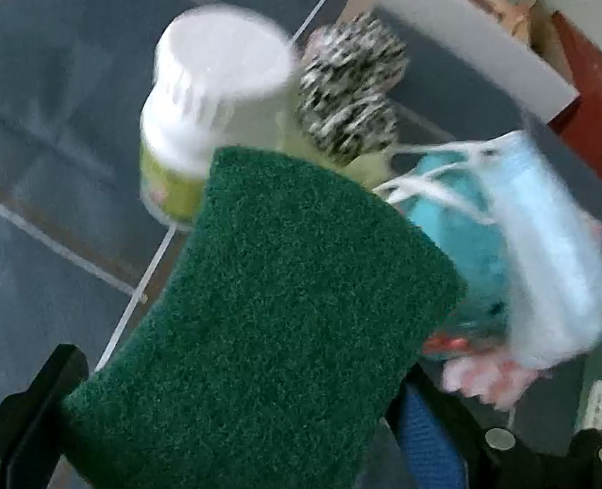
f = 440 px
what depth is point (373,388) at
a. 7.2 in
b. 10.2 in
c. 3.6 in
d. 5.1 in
c
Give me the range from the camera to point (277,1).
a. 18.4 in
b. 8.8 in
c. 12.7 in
c
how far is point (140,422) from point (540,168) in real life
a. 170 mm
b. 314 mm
a
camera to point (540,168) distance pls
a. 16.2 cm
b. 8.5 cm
a
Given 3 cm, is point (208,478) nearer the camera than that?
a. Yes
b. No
b
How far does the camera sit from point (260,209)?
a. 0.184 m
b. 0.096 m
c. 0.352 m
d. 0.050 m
b
